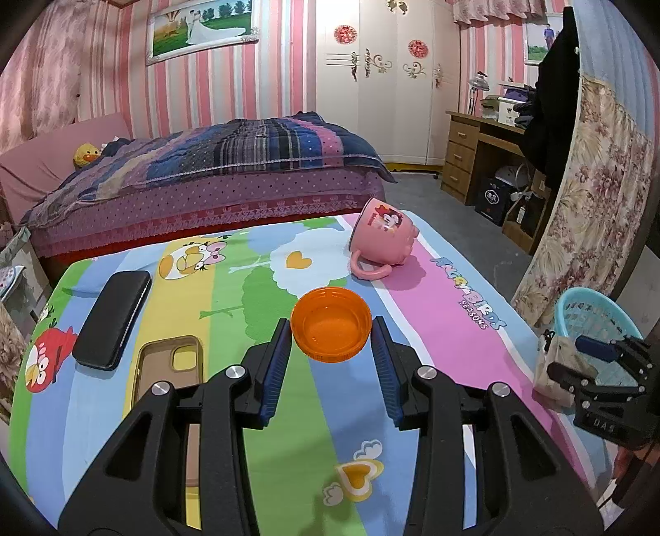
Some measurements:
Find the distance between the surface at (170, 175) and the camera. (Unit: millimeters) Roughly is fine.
846 mm.
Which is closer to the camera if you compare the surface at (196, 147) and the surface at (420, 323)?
The surface at (420, 323).
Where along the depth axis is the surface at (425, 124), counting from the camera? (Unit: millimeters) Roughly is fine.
2231 mm.
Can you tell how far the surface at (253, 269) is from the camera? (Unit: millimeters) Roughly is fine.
316 mm.
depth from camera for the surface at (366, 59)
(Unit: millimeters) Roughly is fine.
1776 mm.
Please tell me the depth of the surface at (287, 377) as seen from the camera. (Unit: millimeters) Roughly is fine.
202 mm.
